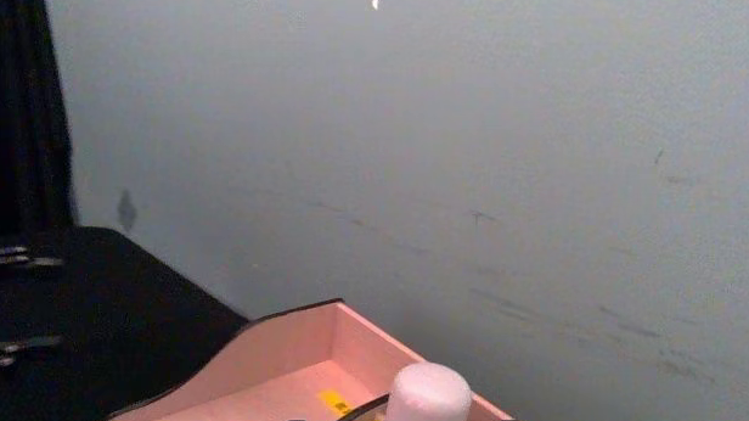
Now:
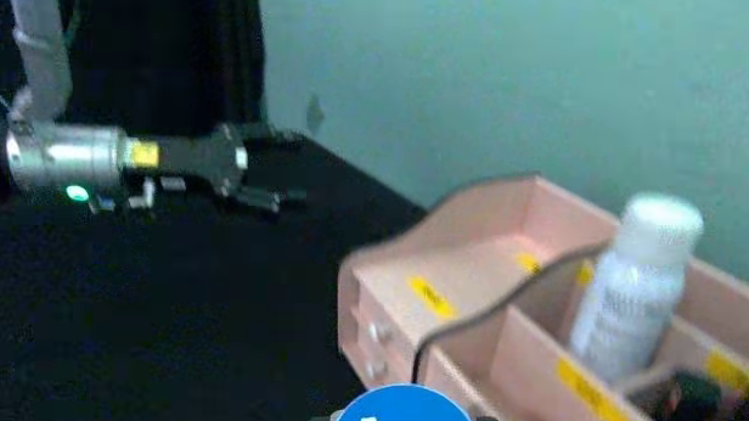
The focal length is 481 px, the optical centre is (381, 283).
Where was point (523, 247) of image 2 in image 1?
[330, 379]
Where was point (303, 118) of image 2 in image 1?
[115, 214]
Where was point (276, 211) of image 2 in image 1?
[9, 363]
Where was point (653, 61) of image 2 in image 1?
[439, 187]
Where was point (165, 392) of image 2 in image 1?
out of view
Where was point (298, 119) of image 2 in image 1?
[110, 215]
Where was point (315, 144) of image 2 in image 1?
[128, 243]
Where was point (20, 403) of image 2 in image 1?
out of view
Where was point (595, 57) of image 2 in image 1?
[389, 178]
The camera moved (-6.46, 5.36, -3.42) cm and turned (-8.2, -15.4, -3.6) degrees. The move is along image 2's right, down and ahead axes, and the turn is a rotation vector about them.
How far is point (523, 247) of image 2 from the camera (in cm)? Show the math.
Same point in image 1: (330, 379)
Lens distortion: small
With the camera's turn undone = (330, 379) rotated by (8.2, 15.4, 3.6) degrees = (456, 310)
Shift in x = 456 - 523 = -67 px
Pixels from centre = 456 - 381 = 75 px
Depth = (focal length * move right - pixels from centre * move ahead) / shift = (481 * (-6.46) - 75 * (-3.42)) / (-67) = (-3107.26 - (-256.5)) / (-67) = -2850.76 / (-67) = 42.5 cm
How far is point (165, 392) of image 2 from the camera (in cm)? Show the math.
Same point in image 1: out of view, so can't triangulate
Estimated depth ≈ 36.6 cm
